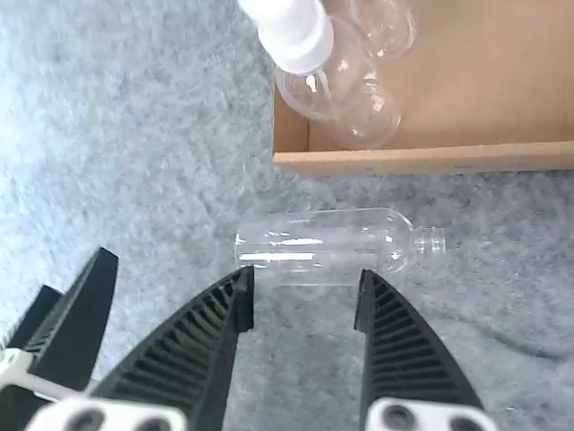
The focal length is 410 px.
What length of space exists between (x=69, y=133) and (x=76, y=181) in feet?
0.149

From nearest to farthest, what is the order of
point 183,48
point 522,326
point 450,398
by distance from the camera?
point 450,398
point 522,326
point 183,48

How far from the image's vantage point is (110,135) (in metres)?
0.347

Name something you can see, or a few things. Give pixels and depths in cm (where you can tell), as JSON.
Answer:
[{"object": "cardboard box", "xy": [422, 108], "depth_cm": 23.1}, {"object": "clear bottle", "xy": [335, 245]}]

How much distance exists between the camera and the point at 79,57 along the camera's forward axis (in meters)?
0.368

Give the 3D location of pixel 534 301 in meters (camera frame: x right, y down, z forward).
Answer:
(0.127, 0.045, 0.207)

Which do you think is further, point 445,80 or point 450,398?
point 445,80

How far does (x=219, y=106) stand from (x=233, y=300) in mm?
209

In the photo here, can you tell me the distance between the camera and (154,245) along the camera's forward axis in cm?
32.3

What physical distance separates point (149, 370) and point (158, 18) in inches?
12.27

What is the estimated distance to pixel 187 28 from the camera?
1.022 feet

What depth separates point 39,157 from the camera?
1.265 ft

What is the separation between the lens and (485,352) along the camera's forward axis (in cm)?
21.7

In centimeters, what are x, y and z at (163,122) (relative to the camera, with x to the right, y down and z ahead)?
(-9.4, -7.1, 32.1)

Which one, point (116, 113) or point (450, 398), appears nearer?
point (450, 398)

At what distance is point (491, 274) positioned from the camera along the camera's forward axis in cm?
21.5

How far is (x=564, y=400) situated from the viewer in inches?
7.95

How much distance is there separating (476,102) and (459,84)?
0.54 inches
